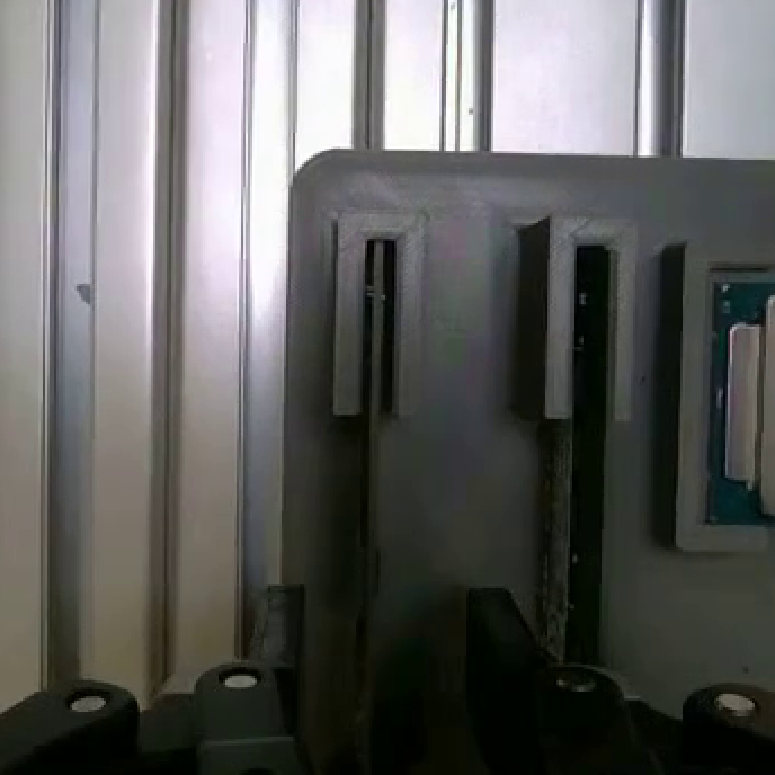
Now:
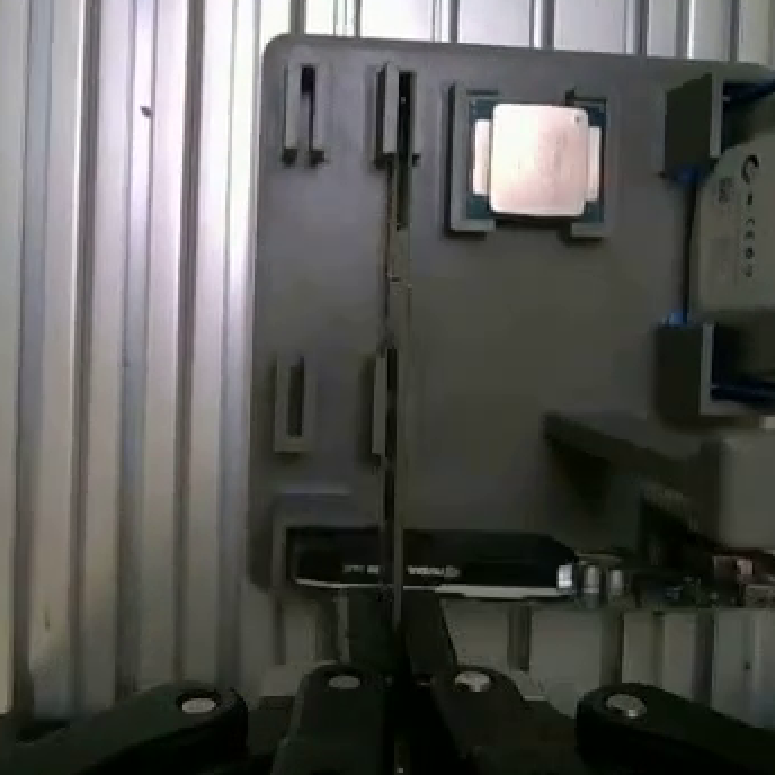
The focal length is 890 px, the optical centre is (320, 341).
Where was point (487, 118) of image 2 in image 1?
[753, 321]
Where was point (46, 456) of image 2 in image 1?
out of view
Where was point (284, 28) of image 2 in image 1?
[342, 131]
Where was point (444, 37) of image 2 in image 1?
[654, 142]
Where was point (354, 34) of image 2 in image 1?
[477, 145]
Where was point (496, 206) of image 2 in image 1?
[773, 503]
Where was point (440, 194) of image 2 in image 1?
[650, 463]
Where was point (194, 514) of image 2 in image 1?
out of view
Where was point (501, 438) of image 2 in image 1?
out of view
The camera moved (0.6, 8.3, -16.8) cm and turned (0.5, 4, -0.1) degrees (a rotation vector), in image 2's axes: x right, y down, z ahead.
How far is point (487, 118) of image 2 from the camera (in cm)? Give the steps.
Same point in image 1: (753, 321)
Lens distortion: small
With the camera's turn undone = (753, 321) rotated by (-0.5, -4, 0.1) degrees = (679, 330)
Shift in y = 330 − 118 = 212 px
Pixels from centre = 330 − 341 = -11 px
Depth = (focal length × move down − pixels from centre × move ahead) ÷ shift = (890 × 8.3 − (-11) × (-16.8)) ÷ 212 = (7387 − 184.8) ÷ 212 = 7202.2 ÷ 212 = 34.0 cm
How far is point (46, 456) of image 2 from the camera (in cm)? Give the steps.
Same point in image 1: out of view, so can't triangulate
Depth by eye ≈ 34.7 cm
